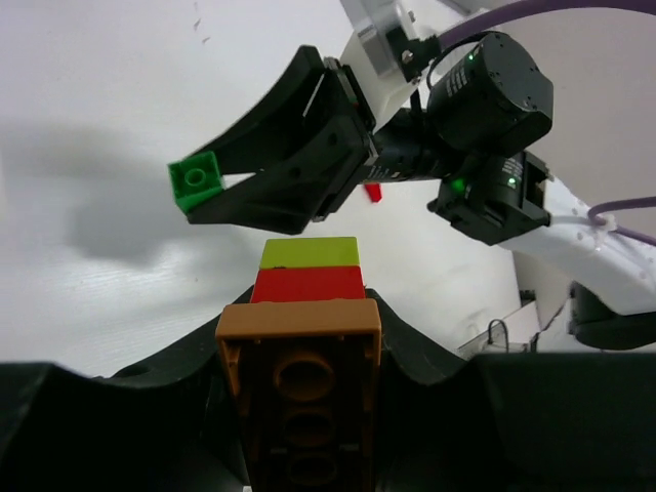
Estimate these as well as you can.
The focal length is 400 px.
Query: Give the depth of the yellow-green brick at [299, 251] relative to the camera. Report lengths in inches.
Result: 5.2 inches
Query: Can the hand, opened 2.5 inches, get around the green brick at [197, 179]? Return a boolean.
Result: True
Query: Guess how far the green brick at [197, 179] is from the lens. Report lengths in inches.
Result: 10.4 inches
